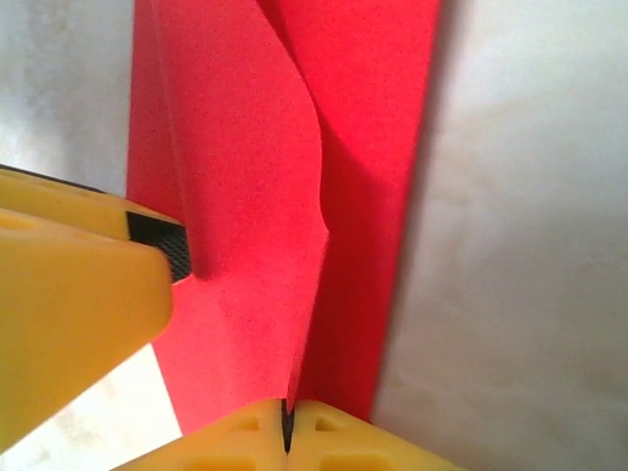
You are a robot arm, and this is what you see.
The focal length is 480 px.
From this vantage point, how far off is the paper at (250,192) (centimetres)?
10.4 centimetres or so.
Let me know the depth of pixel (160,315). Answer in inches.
Pixel (160,315) sits about 3.4 inches away.
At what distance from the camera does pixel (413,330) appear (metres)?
The camera is 0.084 metres from pixel (413,330).
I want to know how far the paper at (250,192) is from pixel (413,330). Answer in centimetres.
The distance is about 4.5 centimetres.
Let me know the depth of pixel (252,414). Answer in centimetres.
Pixel (252,414) sits about 8.2 centimetres away.
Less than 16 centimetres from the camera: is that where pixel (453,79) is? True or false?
true
